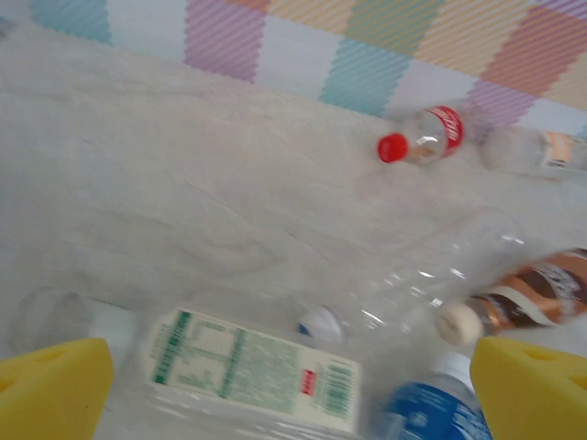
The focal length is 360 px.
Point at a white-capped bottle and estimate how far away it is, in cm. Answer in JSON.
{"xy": [530, 151], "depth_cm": 43.0}
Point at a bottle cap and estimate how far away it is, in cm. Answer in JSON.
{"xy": [392, 148], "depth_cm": 37.8}
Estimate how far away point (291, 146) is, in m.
0.40
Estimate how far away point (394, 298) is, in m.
0.32
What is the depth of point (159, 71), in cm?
41.3
